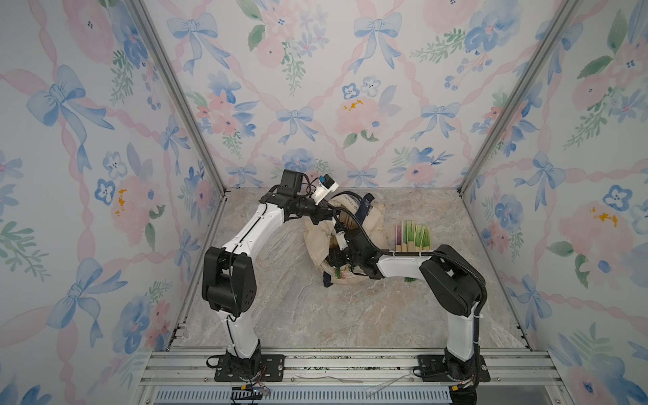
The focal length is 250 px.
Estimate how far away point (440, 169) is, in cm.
118.6
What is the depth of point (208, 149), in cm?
109.1
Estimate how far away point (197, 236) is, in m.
1.070
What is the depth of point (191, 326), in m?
0.837
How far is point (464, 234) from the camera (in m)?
1.075
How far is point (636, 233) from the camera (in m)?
0.553
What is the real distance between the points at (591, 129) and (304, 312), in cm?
97.0
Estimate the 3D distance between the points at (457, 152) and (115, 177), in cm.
121.5
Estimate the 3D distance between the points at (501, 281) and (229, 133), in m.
1.241
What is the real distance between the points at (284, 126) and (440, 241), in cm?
80.2
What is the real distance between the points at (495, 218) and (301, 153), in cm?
86.3
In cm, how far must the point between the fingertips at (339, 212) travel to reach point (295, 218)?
15.0
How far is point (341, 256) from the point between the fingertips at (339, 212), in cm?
15.5
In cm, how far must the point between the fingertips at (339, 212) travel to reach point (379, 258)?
20.9
